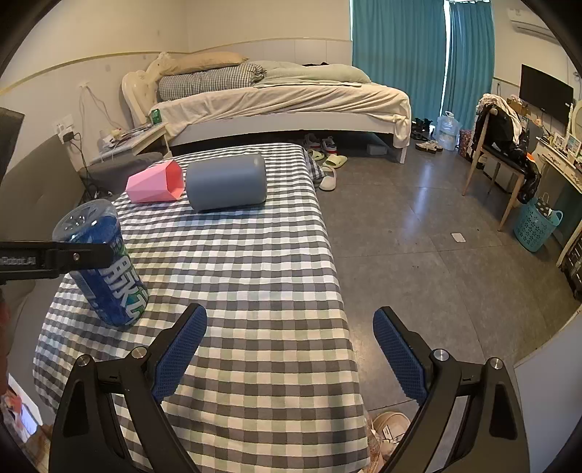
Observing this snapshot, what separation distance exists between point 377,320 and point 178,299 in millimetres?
180

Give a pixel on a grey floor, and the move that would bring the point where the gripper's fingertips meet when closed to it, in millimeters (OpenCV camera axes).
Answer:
(418,226), offset (676, -135, 917)

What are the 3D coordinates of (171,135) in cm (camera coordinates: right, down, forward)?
(-86.6, -79.4, 132.5)

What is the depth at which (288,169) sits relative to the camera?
0.384 metres

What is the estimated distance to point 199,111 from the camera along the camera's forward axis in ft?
4.263

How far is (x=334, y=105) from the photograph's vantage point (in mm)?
1295

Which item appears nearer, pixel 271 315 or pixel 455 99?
pixel 271 315

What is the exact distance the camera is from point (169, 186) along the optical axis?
0.306m

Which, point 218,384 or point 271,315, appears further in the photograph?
point 271,315

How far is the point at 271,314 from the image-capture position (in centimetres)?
18.4

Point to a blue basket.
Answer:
(535, 226)

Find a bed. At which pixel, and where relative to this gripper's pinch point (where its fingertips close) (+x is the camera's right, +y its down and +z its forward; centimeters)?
(284, 106), offset (-4.5, -96.6, 116.8)

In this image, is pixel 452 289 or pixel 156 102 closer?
pixel 452 289

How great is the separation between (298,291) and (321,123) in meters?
1.493

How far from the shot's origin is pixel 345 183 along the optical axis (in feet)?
4.433

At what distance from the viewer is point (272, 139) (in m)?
1.759

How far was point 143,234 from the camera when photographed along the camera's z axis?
27.1cm

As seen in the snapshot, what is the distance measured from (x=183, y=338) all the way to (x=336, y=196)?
4.084ft

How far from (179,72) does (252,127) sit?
870 millimetres

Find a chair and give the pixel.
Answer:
[502,146]

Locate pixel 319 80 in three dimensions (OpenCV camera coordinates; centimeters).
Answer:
(24.5, -140.5, 152.9)
